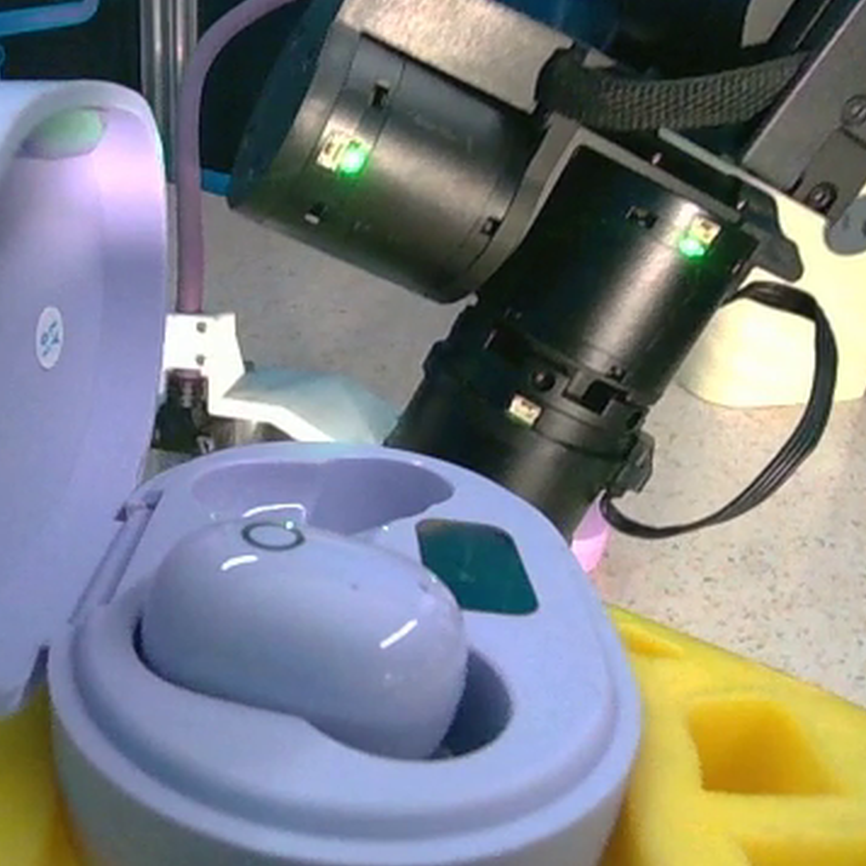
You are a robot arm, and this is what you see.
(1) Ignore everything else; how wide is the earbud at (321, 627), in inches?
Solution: 0.4 inches.
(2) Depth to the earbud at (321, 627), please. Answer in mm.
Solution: 55 millimeters.
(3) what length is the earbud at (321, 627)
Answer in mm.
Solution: 20 millimeters.
